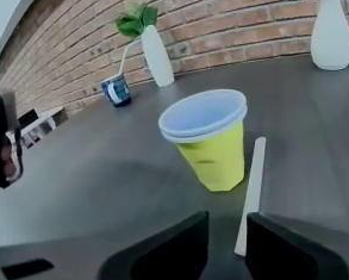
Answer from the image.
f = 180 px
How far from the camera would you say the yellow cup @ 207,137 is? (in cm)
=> Approximately 12 cm
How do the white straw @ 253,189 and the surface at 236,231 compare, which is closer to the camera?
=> The surface at 236,231
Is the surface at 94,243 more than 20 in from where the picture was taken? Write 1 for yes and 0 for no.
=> 0
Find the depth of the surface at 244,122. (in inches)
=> Approximately 10 in
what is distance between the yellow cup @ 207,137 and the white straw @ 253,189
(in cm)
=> Approximately 8 cm
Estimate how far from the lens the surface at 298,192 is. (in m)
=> Approximately 0.13 m
